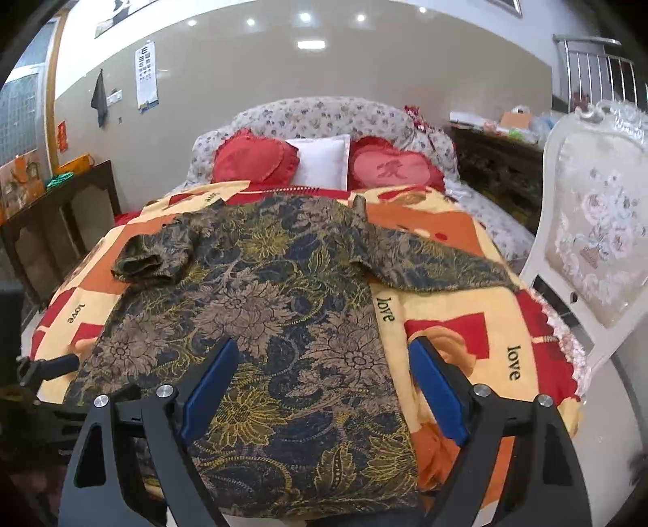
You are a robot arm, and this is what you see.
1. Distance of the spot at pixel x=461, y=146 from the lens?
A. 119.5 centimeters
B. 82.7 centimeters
A
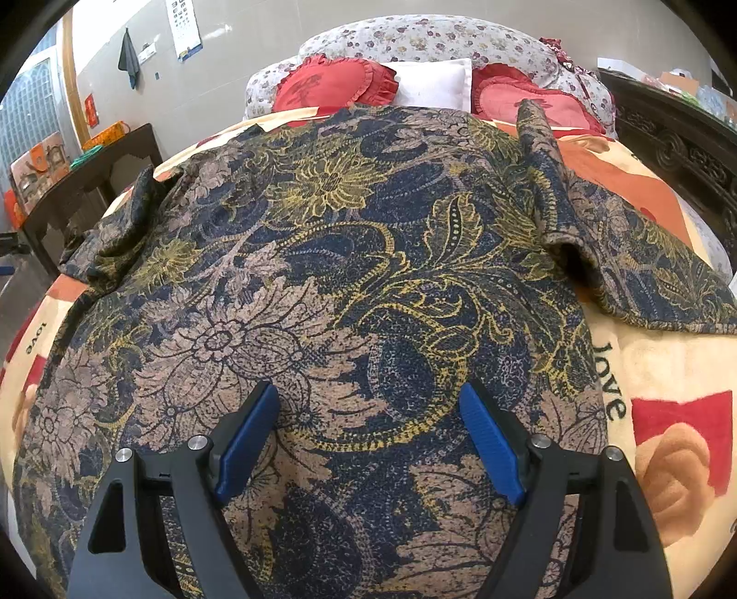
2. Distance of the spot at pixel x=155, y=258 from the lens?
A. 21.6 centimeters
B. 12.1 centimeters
A
